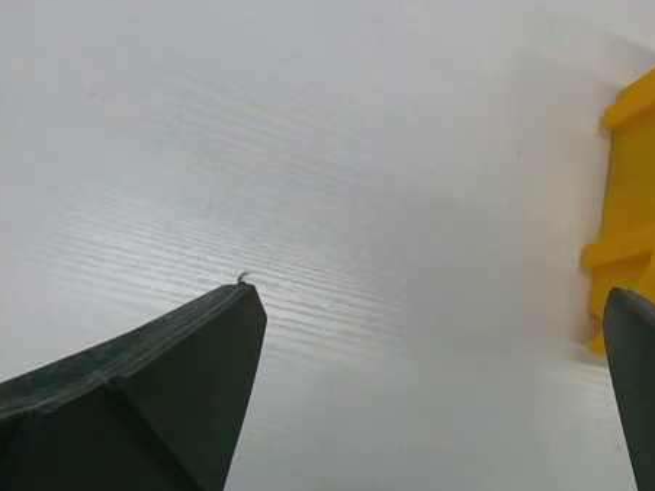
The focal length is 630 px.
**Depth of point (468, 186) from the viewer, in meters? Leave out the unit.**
0.348

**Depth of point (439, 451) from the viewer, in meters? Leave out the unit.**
0.319

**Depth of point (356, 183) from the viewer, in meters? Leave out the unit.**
0.339

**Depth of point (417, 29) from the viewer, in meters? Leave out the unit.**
0.362

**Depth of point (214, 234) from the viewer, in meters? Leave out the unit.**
0.324

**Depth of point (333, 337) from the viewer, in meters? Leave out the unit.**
0.323

